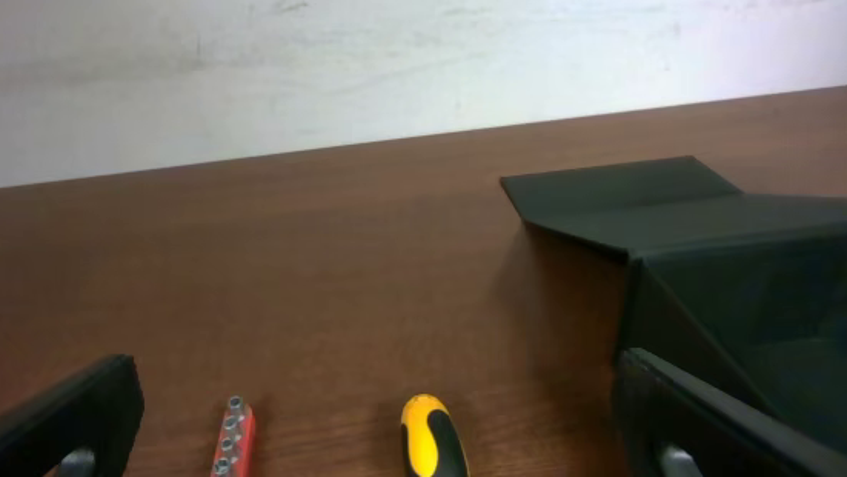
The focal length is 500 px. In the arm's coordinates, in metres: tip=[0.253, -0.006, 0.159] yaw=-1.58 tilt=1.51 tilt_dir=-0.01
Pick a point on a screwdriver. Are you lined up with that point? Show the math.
Screwdriver: at (431, 439)
Spot straight below the gripper: below the image
Gap right in the image ~ 0.013 m
Gap up in the image ~ 0.086 m
Image right, in the arm's axes = (cos(yaw), sin(yaw)) = (cos(-1.58), sin(-1.58)) = (-0.009, -1.000)
Image up, in the arm's axes = (-sin(yaw), cos(yaw)) = (1.000, -0.009)
Move = gap right * image right + gap up * image up = 0.013 * (-0.009, -1.000) + 0.086 * (1.000, -0.009) = (0.086, -0.014) m
Goal = tip + move = (0.253, -0.006) + (0.086, -0.014) = (0.339, -0.020) m
Length of the move = sqrt(0.086**2 + (-0.014)**2) = 0.087 m
Lined up (within 0.02 m)? 0.087 >= 0.02, so no
